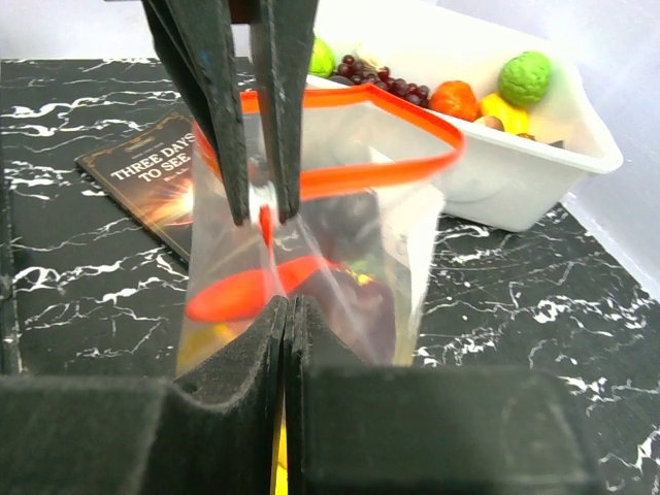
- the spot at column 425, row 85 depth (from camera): 72.8 centimetres.
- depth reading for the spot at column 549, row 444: 3.1 centimetres.
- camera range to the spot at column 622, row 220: 63.9 centimetres.
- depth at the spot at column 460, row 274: 52.9 centimetres.
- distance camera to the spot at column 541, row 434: 3.1 centimetres.
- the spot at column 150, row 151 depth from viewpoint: 51.9 centimetres.
